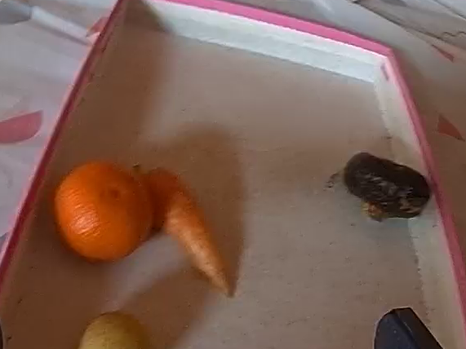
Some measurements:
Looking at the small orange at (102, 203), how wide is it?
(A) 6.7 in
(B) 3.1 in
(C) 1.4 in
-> (C) 1.4 in
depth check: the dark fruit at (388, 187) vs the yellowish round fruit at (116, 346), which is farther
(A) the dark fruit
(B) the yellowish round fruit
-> (A) the dark fruit
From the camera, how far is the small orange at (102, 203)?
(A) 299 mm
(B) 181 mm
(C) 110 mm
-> (B) 181 mm
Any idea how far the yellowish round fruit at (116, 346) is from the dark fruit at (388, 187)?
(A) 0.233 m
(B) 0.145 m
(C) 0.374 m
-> (B) 0.145 m
